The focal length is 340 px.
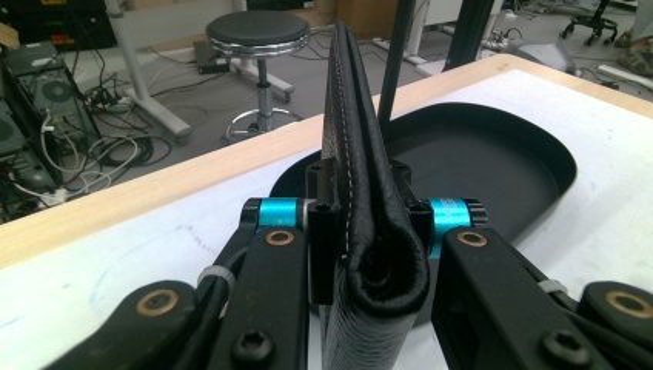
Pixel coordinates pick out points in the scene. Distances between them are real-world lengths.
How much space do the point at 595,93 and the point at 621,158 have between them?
0.681ft

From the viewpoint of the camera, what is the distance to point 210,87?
5.877ft

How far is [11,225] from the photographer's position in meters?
0.271

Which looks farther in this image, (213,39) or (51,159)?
(51,159)

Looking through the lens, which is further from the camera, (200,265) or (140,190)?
(140,190)

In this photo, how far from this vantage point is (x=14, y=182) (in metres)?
1.057

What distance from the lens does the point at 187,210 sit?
27.0 cm

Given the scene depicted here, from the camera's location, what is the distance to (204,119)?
1.554m

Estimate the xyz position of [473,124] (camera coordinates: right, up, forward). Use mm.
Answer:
(162, 67, 368)

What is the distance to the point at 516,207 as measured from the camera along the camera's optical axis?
290 millimetres

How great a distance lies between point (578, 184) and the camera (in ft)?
1.038

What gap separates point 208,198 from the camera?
0.922 ft

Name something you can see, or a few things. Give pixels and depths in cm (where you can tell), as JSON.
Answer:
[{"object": "tray", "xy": [541, 162], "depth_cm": 33.0}, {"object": "wallet", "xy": [362, 191]}]

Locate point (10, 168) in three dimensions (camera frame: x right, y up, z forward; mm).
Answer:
(-994, 51, 1042)

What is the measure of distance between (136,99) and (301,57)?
1032mm

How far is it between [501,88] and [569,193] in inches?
8.48

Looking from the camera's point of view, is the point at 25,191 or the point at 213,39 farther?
the point at 25,191

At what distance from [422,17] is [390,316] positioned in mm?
2228
